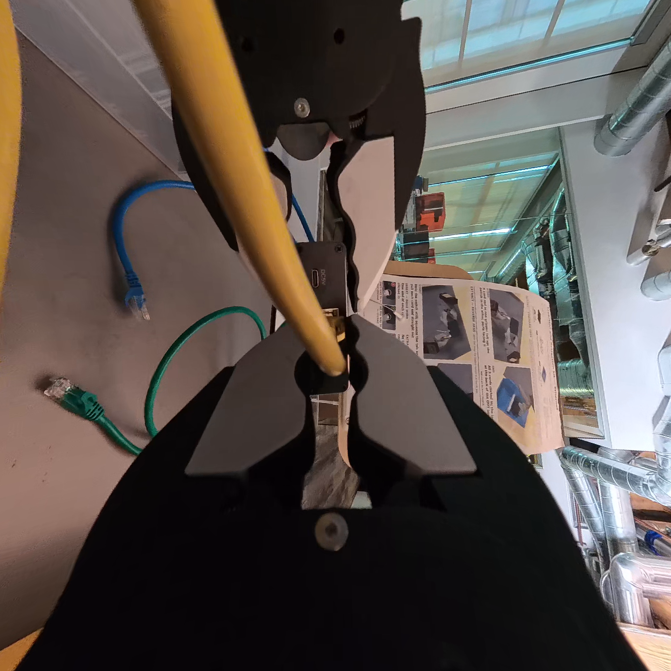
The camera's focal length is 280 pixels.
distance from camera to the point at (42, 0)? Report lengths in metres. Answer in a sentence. The point at (42, 0) has a depth from the camera of 0.150m.
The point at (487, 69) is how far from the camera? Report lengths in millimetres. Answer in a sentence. Relative to the camera, the point at (487, 69) sits at a depth of 2605mm.
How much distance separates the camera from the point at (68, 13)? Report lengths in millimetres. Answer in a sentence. In this image, the depth of the point at (68, 13) is roughly 154mm.
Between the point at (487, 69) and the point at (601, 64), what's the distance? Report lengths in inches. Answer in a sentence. Going straight from the point at (487, 69) to the point at (601, 64) covers 37.0in.
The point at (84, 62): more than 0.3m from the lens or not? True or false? false
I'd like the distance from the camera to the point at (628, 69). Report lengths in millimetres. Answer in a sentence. Measured from the camera, the point at (628, 69) is 2500mm away.
